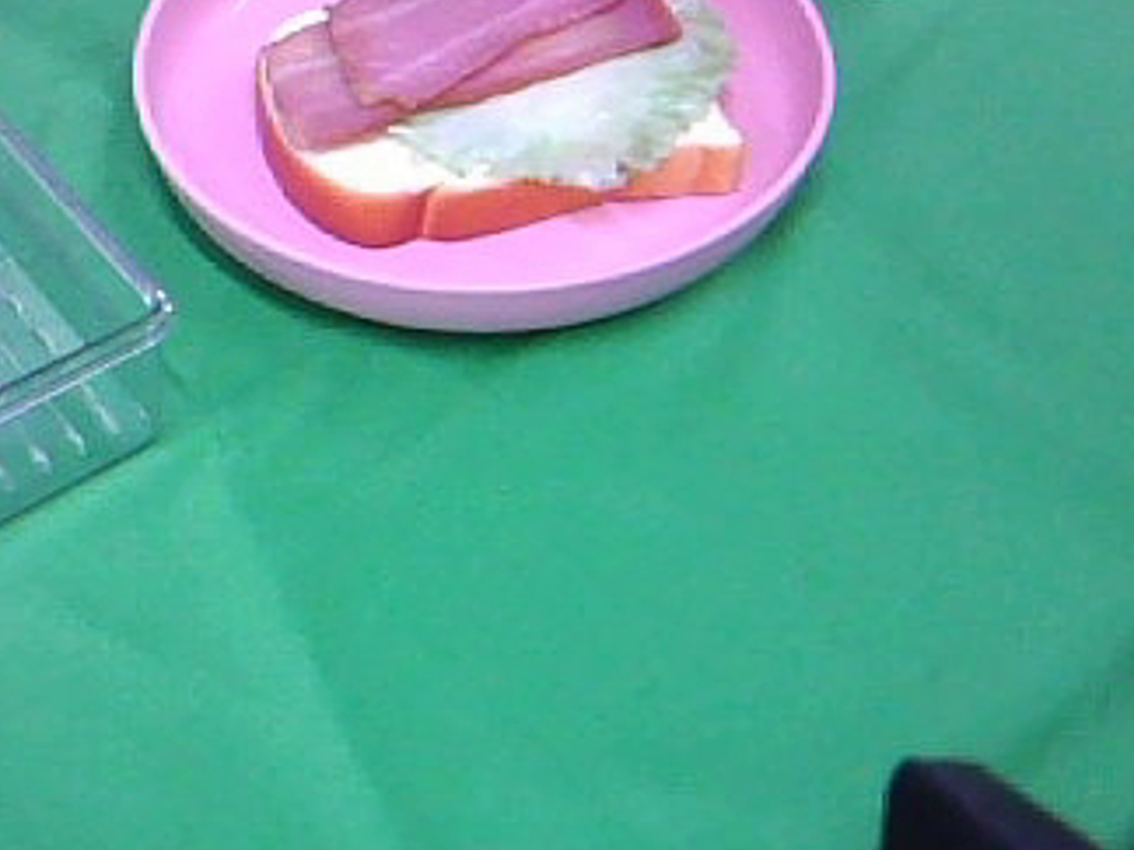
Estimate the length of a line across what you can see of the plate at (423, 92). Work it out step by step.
Physical size ≈ 20.7 cm
Edges: (134, 92), (834, 92)
Apparent size = 834 - 134 = 700 px
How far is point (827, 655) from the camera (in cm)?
42.0
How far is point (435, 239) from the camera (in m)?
0.508
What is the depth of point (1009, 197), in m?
0.523
